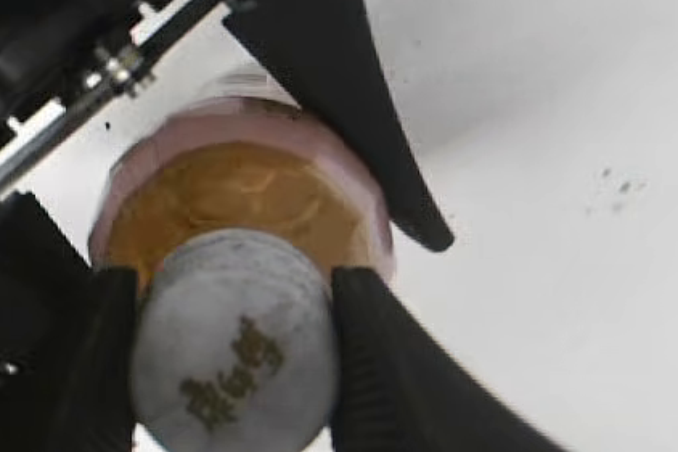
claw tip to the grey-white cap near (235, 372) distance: 1.9 centimetres
